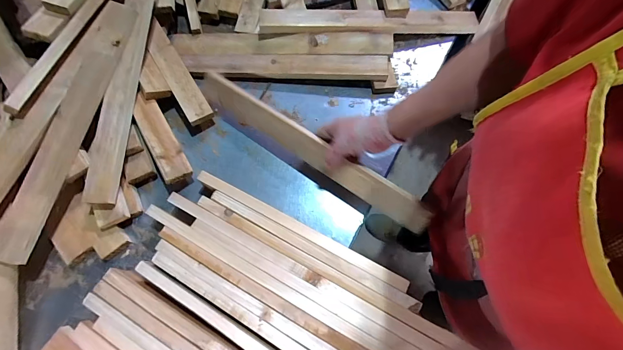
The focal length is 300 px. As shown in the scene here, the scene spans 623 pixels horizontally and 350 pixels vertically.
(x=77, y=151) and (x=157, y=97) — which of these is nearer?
(x=77, y=151)

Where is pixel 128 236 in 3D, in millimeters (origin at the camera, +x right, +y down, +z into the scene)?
(-339, 114, 546)

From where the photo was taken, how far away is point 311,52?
66.8cm

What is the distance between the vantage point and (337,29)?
67.4 cm

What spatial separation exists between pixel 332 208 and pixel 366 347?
234mm

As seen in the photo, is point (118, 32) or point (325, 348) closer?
point (325, 348)

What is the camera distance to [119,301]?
1.508 feet

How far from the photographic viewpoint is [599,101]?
6.66 inches

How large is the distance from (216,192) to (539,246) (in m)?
0.460

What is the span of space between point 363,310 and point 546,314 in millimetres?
292

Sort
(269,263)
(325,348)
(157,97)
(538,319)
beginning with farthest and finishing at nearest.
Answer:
(157,97), (269,263), (325,348), (538,319)

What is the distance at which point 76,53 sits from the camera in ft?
1.921

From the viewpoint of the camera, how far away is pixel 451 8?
2.453 feet

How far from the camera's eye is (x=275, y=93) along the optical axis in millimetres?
669

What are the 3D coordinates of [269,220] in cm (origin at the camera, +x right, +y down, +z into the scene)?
(-7.1, 7.8, 50.1)

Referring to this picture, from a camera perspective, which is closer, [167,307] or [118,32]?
[167,307]

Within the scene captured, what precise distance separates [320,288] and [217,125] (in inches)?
15.89

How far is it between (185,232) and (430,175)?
1221 mm

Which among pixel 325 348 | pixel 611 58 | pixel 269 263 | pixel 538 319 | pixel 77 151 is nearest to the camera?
pixel 611 58

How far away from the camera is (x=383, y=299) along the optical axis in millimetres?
451

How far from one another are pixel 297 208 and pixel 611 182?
44.5cm

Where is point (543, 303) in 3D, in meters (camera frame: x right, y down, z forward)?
(0.149, 0.082, 0.190)

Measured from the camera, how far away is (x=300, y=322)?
44.3 centimetres
